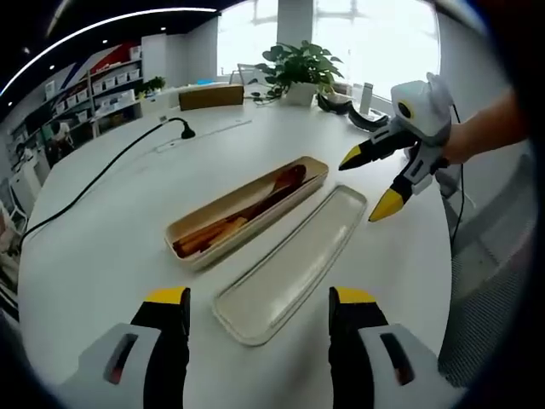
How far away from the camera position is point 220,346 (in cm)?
10.2

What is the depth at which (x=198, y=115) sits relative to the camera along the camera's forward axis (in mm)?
575

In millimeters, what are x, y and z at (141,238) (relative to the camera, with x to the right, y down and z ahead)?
(-144, 37, 170)

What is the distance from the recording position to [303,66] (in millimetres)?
651

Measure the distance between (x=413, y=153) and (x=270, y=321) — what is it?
248 mm

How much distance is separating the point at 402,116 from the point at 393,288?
201 millimetres

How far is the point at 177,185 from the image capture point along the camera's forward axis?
9.71 inches

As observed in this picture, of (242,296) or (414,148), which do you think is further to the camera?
(414,148)

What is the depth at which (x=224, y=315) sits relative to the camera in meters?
0.12

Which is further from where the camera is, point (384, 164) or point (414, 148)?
point (384, 164)

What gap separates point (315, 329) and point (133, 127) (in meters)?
0.83

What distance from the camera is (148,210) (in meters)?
0.20

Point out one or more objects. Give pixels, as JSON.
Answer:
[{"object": "white counter", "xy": [111, 247]}]

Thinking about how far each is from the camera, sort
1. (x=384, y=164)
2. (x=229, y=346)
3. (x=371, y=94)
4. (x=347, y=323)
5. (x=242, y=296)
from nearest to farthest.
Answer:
(x=347, y=323)
(x=229, y=346)
(x=242, y=296)
(x=384, y=164)
(x=371, y=94)

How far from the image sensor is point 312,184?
0.23m

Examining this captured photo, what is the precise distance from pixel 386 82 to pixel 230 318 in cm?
260.2

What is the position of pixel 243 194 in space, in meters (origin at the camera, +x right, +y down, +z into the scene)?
(-0.028, -0.014, 0.213)

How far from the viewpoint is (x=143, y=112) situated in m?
1.96
